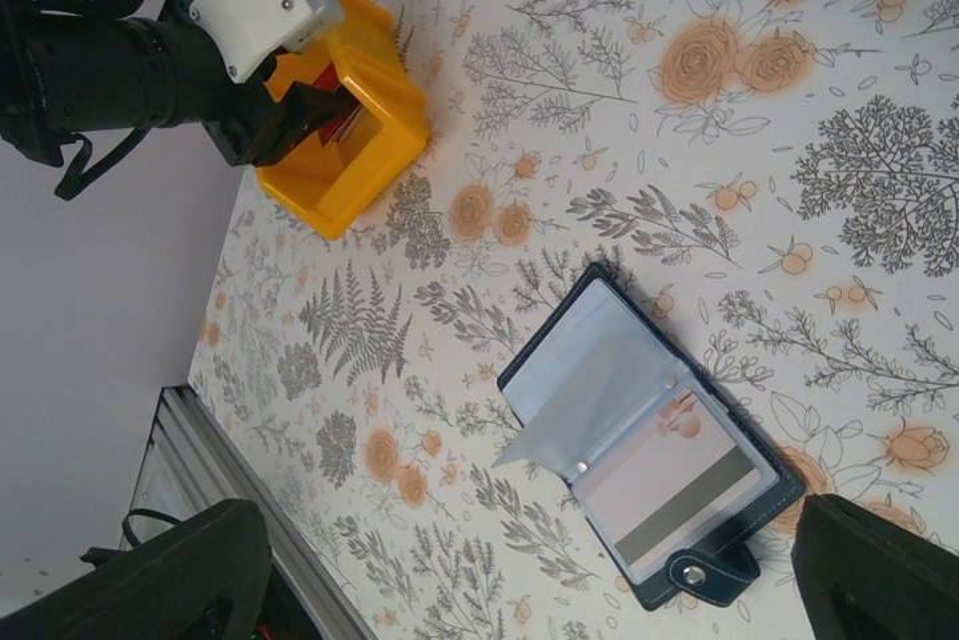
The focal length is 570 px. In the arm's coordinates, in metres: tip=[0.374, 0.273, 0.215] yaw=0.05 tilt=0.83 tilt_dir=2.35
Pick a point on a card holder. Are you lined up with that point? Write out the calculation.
Card holder: pixel (677, 479)
Where the gripper would land if it went straight down: (813, 450)
Gap right in the image ≈ -0.061 m
Gap up in the image ≈ -0.016 m
Image right, in the arm's axes = (cos(yaw), sin(yaw)) = (cos(0.05), sin(0.05)) = (0.999, 0.050)
Image up, in the arm's axes = (-sin(yaw), cos(yaw)) = (-0.050, 0.999)
Move = gap right · image right + gap up · image up = -0.061 · (0.999, 0.050) + (-0.016) · (-0.050, 0.999) = (-0.060, -0.019) m
Goal = tip + move = (0.374, 0.273) + (-0.060, -0.019) = (0.314, 0.254) m
Length of the move = √((-0.060)² + (-0.019)²) = 0.063 m
Lined up (within 0.02 m)? 0.063 ≥ 0.02, so no
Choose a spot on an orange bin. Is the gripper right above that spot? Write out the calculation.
Orange bin: pixel (344, 183)
Where the gripper would land if it went straight down: (813, 450)
Gap right in the image ≈ -0.290 m
Gap up in the image ≈ 0.184 m
Image right, in the arm's axes = (cos(yaw), sin(yaw)) = (cos(0.05), sin(0.05)) = (0.999, 0.050)
Image up, in the arm's axes = (-sin(yaw), cos(yaw)) = (-0.050, 0.999)
Move = gap right · image right + gap up · image up = -0.290 · (0.999, 0.050) + 0.184 · (-0.050, 0.999) = (-0.299, 0.169) m
Goal = tip + move = (0.374, 0.273) + (-0.299, 0.169) = (0.075, 0.442) m
Length of the move = √((-0.299)² + 0.169²) = 0.343 m
Lined up (within 0.02 m)? 0.343 ≥ 0.02, so no
